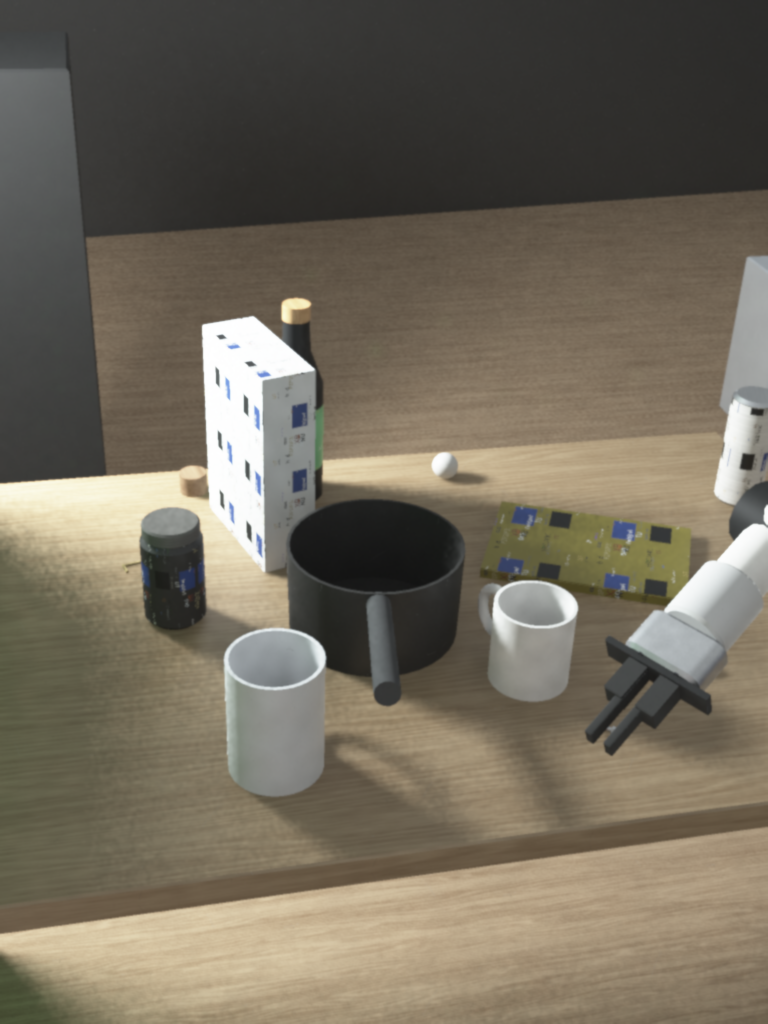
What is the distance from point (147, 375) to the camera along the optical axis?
11.696 ft

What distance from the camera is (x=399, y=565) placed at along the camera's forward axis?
132.1 centimetres

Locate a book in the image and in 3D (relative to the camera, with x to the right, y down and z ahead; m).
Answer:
(588, 553), at (0.219, 0.044, 1.375)

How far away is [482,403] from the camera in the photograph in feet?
11.426

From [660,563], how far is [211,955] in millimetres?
948

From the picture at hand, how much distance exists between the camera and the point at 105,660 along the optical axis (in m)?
1.205

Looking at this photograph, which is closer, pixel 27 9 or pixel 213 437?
pixel 213 437

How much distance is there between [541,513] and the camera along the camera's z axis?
1.444 metres

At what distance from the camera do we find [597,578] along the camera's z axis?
52.49 inches

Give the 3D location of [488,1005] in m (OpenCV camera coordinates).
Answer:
(0.147, 0.694, 1.809)

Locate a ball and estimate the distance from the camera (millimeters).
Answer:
[445,465], 1508 millimeters

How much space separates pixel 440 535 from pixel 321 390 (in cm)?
24.4

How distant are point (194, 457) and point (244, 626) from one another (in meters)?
1.951

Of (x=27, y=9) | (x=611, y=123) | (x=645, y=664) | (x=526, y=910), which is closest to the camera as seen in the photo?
(x=645, y=664)

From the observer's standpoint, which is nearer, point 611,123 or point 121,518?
point 121,518

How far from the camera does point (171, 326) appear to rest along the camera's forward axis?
386.9 cm

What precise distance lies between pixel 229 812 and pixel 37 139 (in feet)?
4.423

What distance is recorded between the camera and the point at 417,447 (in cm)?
325.0

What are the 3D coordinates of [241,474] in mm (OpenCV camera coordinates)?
(-148, -39, 1336)
